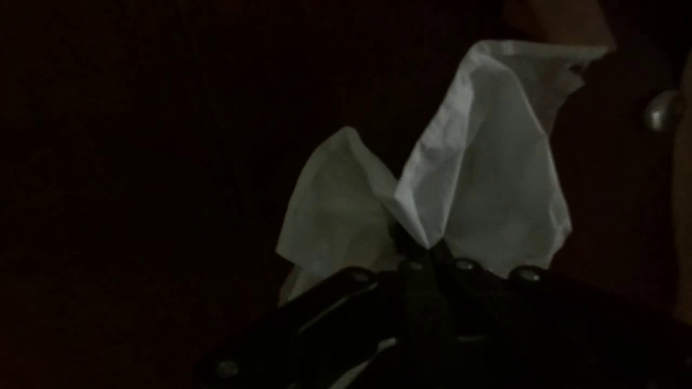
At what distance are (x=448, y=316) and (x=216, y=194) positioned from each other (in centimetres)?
9.7

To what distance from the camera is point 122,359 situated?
16.7 cm

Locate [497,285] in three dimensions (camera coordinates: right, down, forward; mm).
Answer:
(44, 26, 116)

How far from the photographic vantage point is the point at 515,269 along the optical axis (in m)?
0.125

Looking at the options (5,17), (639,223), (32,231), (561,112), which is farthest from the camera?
(639,223)

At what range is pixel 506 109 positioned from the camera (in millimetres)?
146

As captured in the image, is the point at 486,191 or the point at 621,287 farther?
the point at 621,287

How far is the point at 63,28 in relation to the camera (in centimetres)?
12.3

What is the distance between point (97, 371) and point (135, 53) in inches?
5.15

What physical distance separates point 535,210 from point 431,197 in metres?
0.038

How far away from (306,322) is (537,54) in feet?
0.412

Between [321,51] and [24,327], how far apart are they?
155 millimetres

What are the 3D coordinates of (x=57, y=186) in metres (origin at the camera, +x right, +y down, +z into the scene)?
(-0.101, -0.004, 0.138)

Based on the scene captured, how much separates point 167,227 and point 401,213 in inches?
3.52

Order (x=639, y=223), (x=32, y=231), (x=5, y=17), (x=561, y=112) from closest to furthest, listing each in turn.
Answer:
(x=5, y=17) → (x=32, y=231) → (x=561, y=112) → (x=639, y=223)

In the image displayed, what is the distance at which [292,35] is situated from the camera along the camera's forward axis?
0.452 feet

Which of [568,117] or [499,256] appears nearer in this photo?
[499,256]

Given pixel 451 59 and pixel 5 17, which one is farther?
pixel 451 59

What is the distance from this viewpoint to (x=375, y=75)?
0.148 metres

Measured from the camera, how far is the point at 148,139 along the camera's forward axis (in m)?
0.139

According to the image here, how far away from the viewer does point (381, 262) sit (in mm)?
156

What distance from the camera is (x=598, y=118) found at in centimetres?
17.6

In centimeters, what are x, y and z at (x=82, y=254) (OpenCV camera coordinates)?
(-9.9, 2.2, 14.8)
